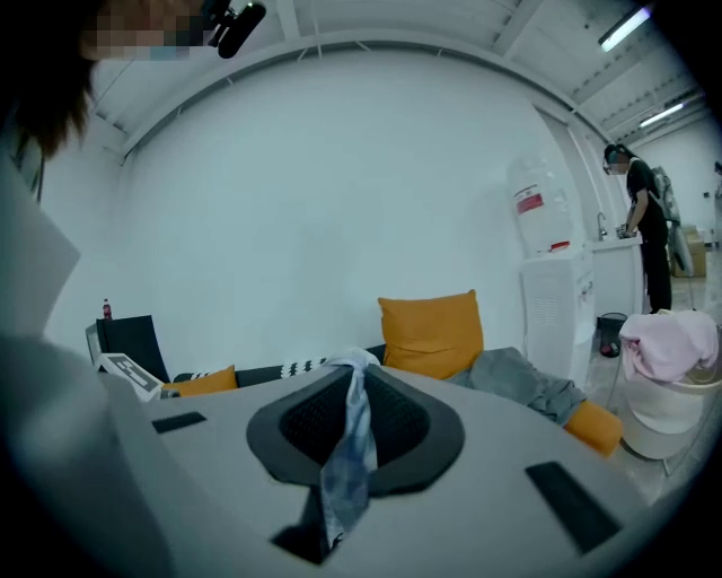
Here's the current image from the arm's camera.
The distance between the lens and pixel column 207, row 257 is 64.9 centimeters.
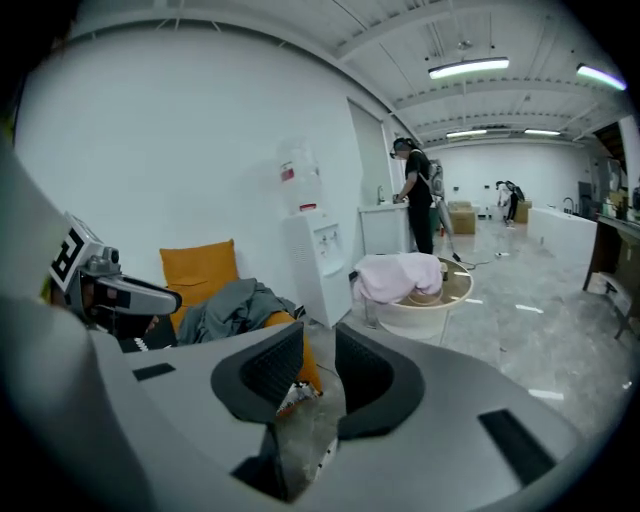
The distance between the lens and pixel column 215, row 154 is 69.9 centimeters.
